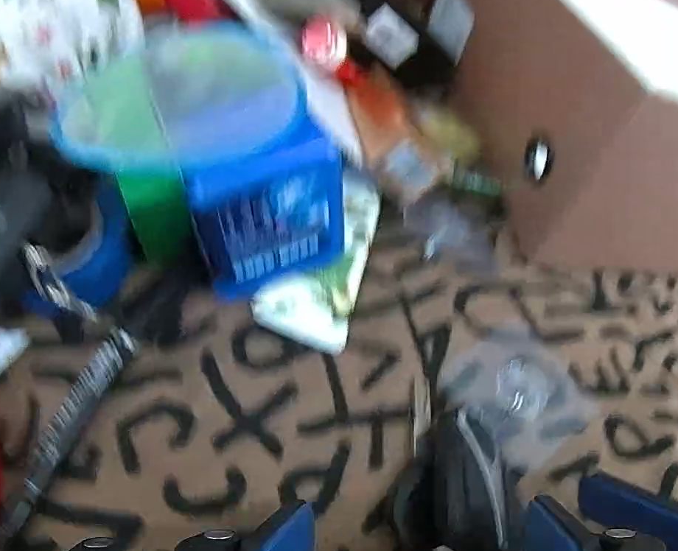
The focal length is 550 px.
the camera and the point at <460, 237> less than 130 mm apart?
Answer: no
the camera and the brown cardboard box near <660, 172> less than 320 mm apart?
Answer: yes
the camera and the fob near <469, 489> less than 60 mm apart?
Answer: no
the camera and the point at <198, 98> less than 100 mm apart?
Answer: no
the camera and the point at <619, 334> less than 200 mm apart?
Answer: no
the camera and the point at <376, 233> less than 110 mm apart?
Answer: no
